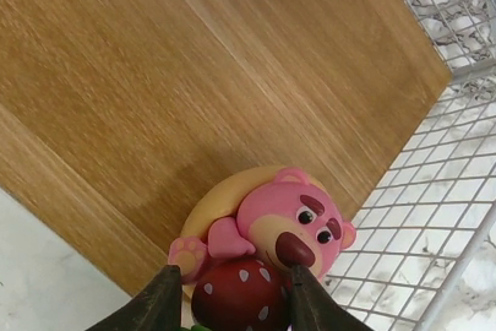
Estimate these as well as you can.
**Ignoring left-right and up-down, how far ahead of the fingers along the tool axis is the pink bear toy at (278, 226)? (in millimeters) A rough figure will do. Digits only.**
12

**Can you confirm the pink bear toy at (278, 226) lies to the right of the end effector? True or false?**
true

